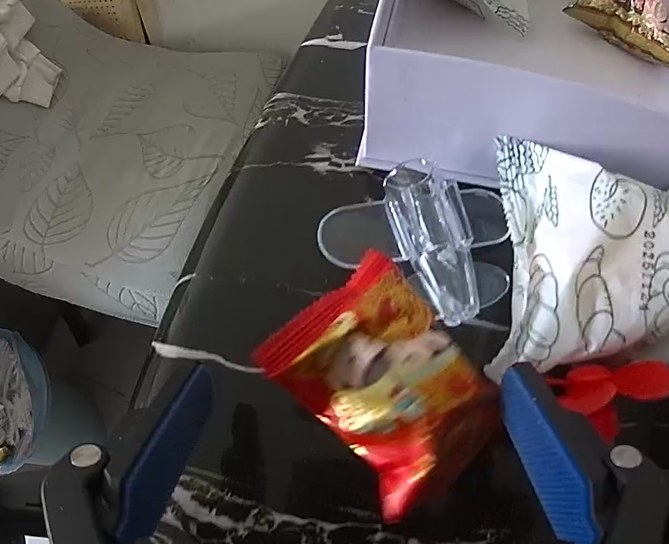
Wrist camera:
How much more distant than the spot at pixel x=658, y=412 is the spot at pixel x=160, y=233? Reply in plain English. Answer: My estimate is 15.5 inches.
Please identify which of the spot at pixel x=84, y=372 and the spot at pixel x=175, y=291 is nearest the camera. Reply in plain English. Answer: That would be the spot at pixel x=175, y=291.
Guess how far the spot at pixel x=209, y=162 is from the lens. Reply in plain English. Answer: Its depth is about 22.6 inches.
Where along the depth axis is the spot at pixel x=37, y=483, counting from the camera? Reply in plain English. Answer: It's roughly 2.7 inches from the lens.
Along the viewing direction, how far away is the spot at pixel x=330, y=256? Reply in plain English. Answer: 6.5 inches.
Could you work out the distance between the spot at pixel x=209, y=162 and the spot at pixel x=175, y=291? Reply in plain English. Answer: approx 17.7 inches
